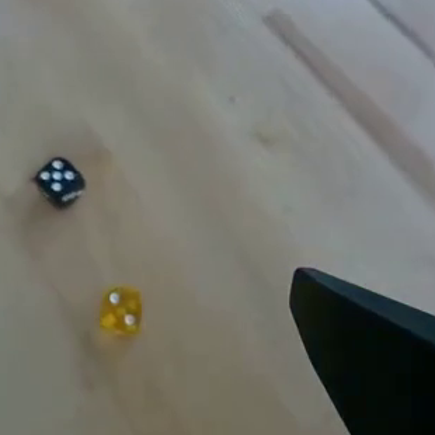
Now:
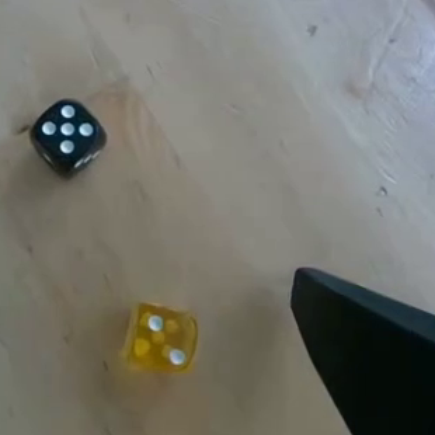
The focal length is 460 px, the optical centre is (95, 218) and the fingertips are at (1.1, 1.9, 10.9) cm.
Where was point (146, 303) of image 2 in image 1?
[112, 288]
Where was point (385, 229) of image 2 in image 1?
[290, 235]
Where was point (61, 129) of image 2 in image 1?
[52, 176]
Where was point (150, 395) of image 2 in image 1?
[118, 352]
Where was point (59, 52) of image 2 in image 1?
[55, 126]
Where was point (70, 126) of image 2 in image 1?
[59, 174]
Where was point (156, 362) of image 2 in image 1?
[118, 327]
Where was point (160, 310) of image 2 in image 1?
[118, 289]
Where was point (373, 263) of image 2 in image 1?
[282, 258]
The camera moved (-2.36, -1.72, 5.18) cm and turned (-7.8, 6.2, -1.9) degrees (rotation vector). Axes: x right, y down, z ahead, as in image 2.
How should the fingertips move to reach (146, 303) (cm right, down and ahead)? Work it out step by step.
In image 1: (112, 288)
Lens distortion: small
With the camera's turn undone = (112, 288) rotated by (7.8, -6.2, 1.9) degrees = (61, 225)
Shift in x = 61 - 146 = -85 px
Pixels from centre = 61 - 95 = -34 px
Depth = (focal length · move right - pixels from centre · move ahead) / shift = (460 · (-2.36) - (-34) · 5.18) / (-85) = (-1085.6 - (-176.12)) / (-85) = -909.48 / (-85) = 10.7 cm
Right of the camera = (x - centre x) · depth / focal length = (146 - 95) · 10.7 / 460 = 1.2 cm
Down from the camera = (y - centre y) · depth / focal length = (303 - 218) · 10.7 / 460 = 2.0 cm
From the fingertips = (right, down, depth) - fingertips = (1.2, 2.0, 10.7) - (1.1, 1.9, 10.9) = (0.1, 0.1, -0.2) cm
Would the fingertips close on that exact spot? yes
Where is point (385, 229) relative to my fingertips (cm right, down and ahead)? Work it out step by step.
In image 1: (290, 235)
Lens distortion: small
With the camera's turn undone = (290, 235) rotated by (7.8, -6.2, 1.9) degrees = (235, 178)
Shift in x = 235 - 385 = -150 px
Pixels from centre = 235 - 95 = 140 px
Depth = (focal length · move right - pixels from centre · move ahead) / shift = (460 · (-2.36) - 140 · 5.18) / (-150) = (-1085.6 - 725.2) / (-150) = -1810.8 / (-150) = 12.1 cm
Right of the camera = (x - centre x) · depth / focal length = (385 - 95) · 12.1 / 460 = 7.6 cm
Down from the camera = (y - centre y) · depth / focal length = (229 - 218) · 12.1 / 460 = 0.3 cm
From the fingertips = (right, down, depth) - fingertips = (7.6, 0.3, 12.1) - (1.1, 1.9, 10.9) = (6.5, -1.6, 1.2) cm
Would the fingertips close on that exact spot? no
